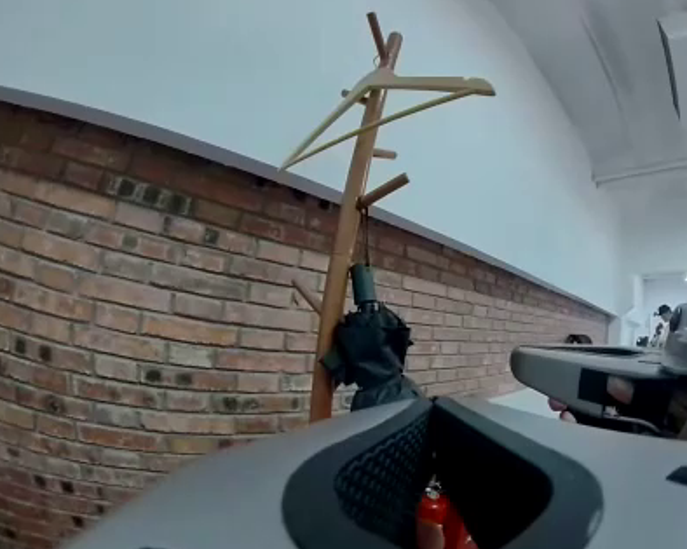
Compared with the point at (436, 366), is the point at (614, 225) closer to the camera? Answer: no
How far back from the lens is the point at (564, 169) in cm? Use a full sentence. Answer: The scene depth at the point at (564, 169) is 147.8 cm.
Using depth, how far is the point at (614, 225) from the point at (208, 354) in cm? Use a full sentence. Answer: Taking depth into account, the point at (614, 225) and the point at (208, 354) are 486.7 cm apart.
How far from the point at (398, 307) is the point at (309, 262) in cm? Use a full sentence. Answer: The direct distance between the point at (309, 262) and the point at (398, 307) works out to 34.5 cm.
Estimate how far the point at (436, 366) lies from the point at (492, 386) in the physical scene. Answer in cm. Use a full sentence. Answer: The point at (492, 386) and the point at (436, 366) sit about 45.7 cm from each other.
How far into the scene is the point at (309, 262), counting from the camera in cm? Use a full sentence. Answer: Relative to the camera, the point at (309, 262) sits at a depth of 77.5 cm.
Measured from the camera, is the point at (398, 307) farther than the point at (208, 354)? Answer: yes
